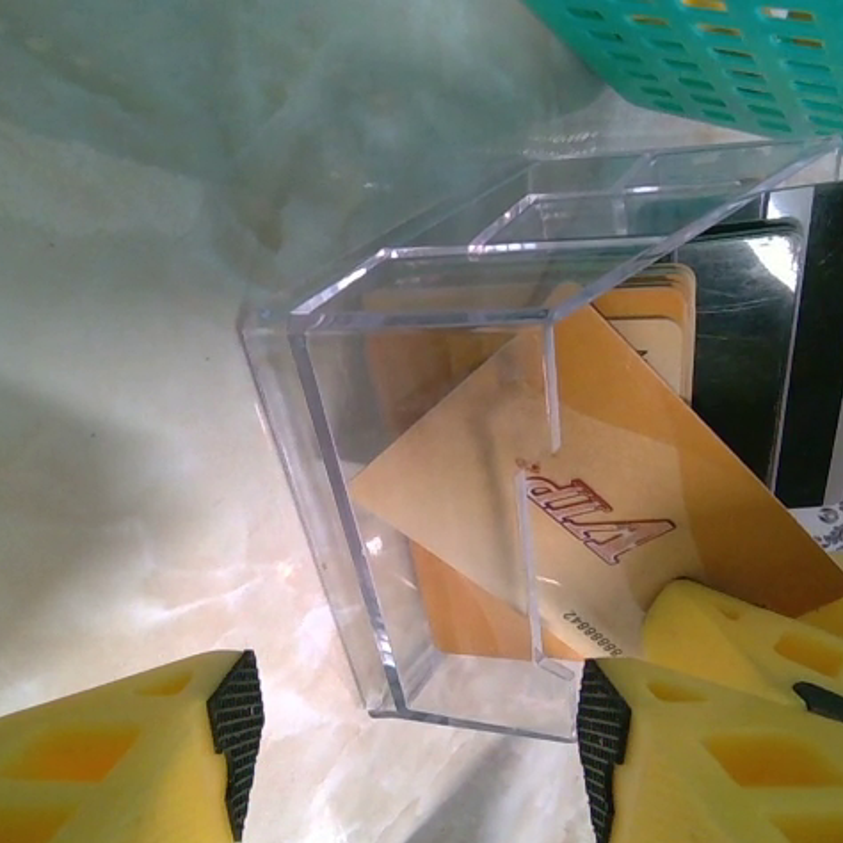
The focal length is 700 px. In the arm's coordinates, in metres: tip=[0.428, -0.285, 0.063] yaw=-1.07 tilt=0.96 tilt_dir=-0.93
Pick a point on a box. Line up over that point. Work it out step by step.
Box: at (353, 354)
Where the gripper would land: (203, 582)
Error right in the image ≈ 0.025 m
Error up in the image ≈ 0.037 m
Image right, in the arm's axes = (cos(yaw), sin(yaw)) = (cos(-1.07), sin(-1.07)) = (0.480, -0.877)
Image up, in the arm's axes = (-sin(yaw), cos(yaw)) = (0.877, 0.480)
Move = error right × image right + error up × image up = 0.025 × (0.480, -0.877) + 0.037 × (0.877, 0.480) = (0.044, -0.004) m
Target = tip + move = (0.428, -0.285) + (0.044, -0.004) = (0.472, -0.289) m
Length of the move = √(0.044² + (-0.004)²) = 0.044 m
Lined up before the move (within 0.02 m)? 0.044 ≥ 0.02, so no
